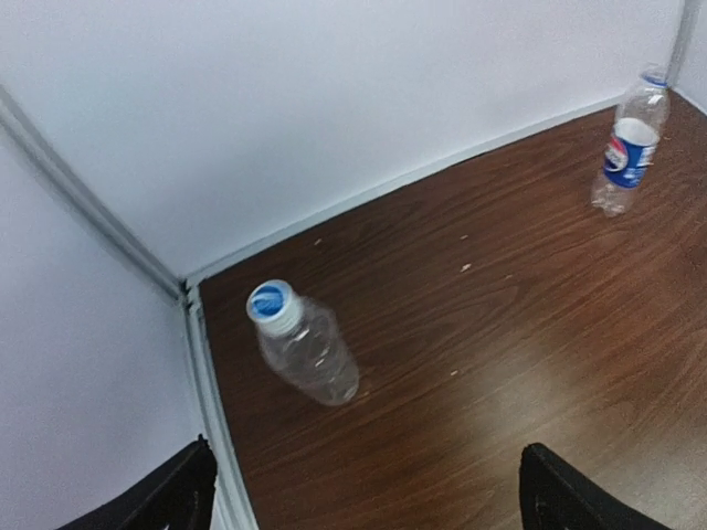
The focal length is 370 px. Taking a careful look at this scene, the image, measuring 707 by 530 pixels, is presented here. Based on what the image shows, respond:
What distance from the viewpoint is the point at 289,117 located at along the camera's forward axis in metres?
0.44

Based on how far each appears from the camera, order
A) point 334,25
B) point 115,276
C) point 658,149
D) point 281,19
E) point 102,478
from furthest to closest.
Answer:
point 658,149
point 115,276
point 334,25
point 281,19
point 102,478

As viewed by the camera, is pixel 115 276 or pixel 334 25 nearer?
pixel 334 25

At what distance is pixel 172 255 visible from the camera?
528 mm

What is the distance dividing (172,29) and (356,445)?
48.8 centimetres

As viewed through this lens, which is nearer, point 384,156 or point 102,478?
point 102,478

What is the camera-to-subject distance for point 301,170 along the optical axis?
510 mm

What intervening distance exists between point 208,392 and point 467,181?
0.48 m

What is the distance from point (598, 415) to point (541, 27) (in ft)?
1.81

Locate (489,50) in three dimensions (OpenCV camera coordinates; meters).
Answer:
(0.186, -0.331, 0.453)

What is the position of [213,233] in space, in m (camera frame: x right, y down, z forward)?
(-0.226, -0.065, 0.531)

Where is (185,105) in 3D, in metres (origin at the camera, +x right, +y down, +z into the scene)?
(-0.206, -0.198, 0.366)

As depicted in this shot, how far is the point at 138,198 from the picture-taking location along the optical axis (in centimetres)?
42.8

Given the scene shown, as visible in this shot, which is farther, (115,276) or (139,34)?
(115,276)

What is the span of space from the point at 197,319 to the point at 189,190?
0.627 feet

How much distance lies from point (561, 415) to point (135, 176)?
581mm

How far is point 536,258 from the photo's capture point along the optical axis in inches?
17.70

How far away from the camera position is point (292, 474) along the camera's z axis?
0.37 m

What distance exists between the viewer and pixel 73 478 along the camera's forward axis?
8.15 inches

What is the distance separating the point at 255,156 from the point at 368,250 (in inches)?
7.87

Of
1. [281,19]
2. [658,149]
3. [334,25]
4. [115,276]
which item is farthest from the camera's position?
[658,149]

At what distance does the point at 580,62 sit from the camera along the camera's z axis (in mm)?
515

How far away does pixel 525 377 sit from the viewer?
0.38 meters
